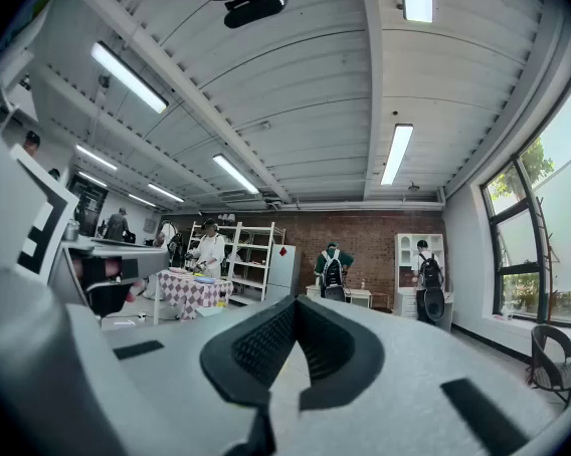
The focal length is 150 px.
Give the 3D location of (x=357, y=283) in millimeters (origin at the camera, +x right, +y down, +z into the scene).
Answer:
(1598, 1272, 3091)

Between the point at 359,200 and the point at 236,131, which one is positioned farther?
the point at 359,200

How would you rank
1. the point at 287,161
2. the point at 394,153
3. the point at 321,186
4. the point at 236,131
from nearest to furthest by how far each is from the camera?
the point at 394,153 < the point at 236,131 < the point at 287,161 < the point at 321,186

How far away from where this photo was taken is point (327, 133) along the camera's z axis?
1.864 meters

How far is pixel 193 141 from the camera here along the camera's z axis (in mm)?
2317

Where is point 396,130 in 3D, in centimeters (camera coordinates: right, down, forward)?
(116.7, -103.8, 118.5)

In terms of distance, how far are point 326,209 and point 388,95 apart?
2646 millimetres

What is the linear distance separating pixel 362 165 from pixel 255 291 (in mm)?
3846

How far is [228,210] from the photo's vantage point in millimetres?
5028

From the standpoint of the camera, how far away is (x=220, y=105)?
5.277ft

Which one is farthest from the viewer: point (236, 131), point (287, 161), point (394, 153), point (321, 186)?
point (321, 186)

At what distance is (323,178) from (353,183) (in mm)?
664

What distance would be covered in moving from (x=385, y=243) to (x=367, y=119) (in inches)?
103.42

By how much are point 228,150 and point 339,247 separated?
10.286 ft

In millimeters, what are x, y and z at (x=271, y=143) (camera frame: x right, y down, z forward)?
(-233, -1368, 2242)

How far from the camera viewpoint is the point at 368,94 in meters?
1.174

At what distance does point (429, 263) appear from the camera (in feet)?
5.576

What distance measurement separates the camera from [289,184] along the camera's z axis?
335.6 cm

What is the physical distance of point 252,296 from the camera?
3.730 metres

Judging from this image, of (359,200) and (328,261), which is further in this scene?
(359,200)

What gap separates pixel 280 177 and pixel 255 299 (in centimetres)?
296.3

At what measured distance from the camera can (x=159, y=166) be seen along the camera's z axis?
3.124m
